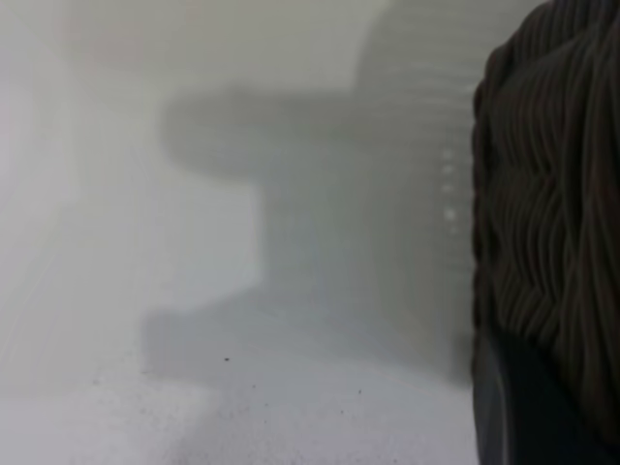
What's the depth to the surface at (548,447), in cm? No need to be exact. 9 cm
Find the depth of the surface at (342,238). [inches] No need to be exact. 7 in
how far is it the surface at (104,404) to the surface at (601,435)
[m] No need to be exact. 0.14 m
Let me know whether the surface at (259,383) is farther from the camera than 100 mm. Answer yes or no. Yes
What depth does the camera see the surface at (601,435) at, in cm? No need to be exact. 11 cm
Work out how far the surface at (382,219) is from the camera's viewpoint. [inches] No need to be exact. 8 in
